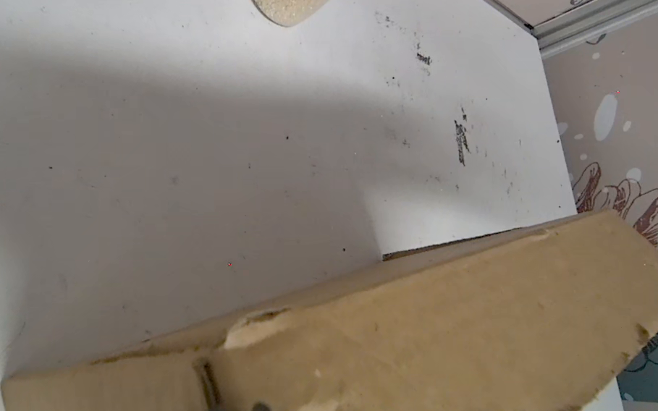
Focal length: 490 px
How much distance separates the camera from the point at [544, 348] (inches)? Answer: Around 7.1 inches
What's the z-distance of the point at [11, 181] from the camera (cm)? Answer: Around 21.3 centimetres
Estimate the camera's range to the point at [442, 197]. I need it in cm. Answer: Around 50.4 centimetres
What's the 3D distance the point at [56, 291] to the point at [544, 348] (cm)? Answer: Around 20.3 centimetres
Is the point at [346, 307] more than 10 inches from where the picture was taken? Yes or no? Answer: No
